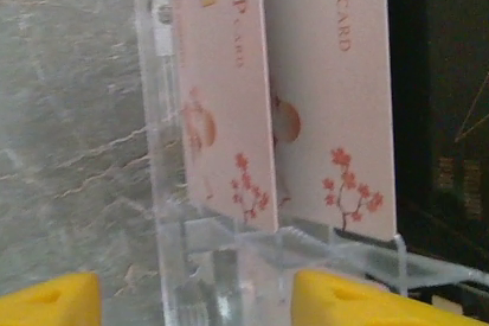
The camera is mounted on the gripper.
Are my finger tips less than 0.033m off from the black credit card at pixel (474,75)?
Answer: No
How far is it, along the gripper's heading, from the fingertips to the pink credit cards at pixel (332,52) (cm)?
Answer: 5.2cm
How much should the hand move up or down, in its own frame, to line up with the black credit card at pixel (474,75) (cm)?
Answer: 3.4cm up
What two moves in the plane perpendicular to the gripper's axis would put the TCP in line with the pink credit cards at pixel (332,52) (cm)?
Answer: 3.7cm to the right and 3.4cm up
